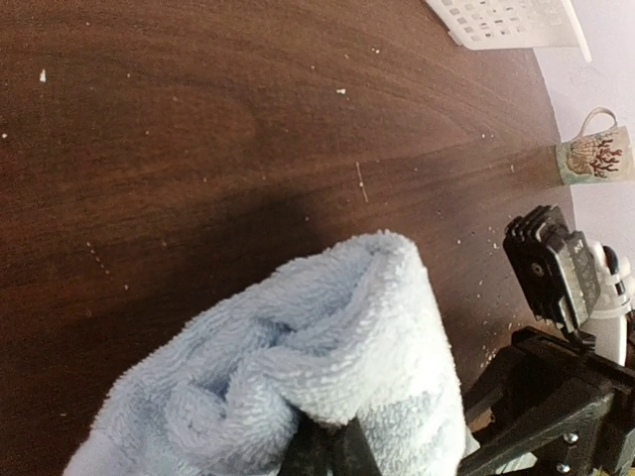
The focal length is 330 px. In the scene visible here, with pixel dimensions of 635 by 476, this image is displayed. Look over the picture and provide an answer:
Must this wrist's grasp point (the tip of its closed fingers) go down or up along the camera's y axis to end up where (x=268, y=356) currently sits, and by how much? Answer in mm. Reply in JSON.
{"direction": "up", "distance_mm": 28}

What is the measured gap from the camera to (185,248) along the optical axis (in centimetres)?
9.6

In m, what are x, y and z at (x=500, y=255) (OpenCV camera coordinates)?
(0.141, 0.006, 0.244)

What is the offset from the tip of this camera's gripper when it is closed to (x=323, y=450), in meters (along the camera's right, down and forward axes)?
(-0.002, -0.007, -0.026)

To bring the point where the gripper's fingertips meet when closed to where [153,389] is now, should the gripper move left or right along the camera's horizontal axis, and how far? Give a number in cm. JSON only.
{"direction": "left", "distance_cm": 4.8}

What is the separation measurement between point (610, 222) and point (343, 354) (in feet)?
2.382

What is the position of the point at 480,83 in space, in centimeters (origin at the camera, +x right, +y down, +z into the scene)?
(14.1, -15.0, 25.8)

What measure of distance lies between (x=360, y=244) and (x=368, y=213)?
0.181 ft

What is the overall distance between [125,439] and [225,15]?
0.494 ft

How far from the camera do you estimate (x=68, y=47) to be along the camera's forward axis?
7.0 centimetres

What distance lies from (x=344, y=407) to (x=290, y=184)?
0.266 ft

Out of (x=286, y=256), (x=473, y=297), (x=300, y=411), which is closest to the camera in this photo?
(x=300, y=411)

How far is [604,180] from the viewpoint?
16.11 inches

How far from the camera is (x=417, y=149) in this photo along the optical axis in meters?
0.177

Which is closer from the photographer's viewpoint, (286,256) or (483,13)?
(286,256)

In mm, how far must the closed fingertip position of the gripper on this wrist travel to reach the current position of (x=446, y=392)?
38

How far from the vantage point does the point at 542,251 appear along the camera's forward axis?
11.8cm

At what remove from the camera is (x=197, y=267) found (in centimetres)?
9.8

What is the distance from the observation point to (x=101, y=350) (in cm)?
7.7

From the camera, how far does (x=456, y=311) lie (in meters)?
0.193

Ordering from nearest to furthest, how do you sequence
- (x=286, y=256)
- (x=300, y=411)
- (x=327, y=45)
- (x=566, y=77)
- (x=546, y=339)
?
(x=300, y=411), (x=286, y=256), (x=327, y=45), (x=546, y=339), (x=566, y=77)

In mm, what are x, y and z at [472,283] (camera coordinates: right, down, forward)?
(98, 23, 208)

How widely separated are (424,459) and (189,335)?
7.9cm

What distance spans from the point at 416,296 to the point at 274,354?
0.136 ft

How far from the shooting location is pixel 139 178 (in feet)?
0.286

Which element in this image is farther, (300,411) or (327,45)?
(327,45)

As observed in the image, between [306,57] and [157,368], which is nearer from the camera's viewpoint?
[157,368]
